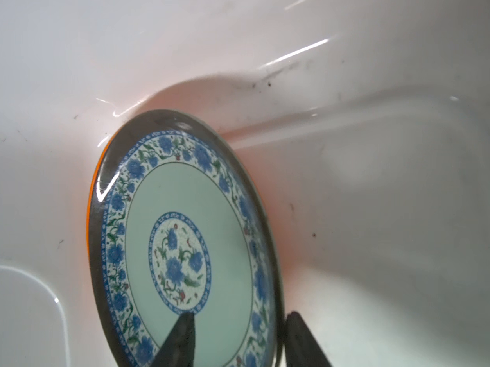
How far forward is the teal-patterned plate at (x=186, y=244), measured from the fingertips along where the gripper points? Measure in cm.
Approximately 4.3cm.
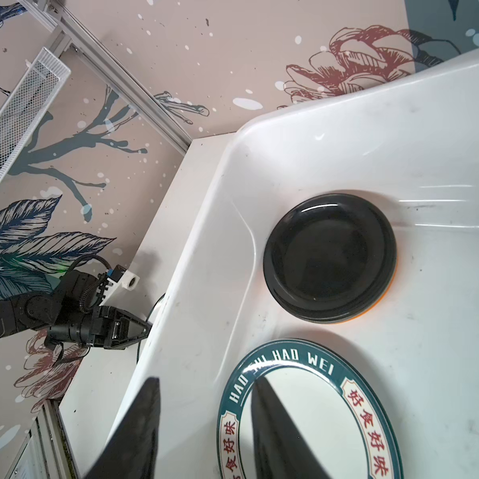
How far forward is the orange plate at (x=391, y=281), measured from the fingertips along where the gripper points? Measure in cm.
Approximately 15.5cm.
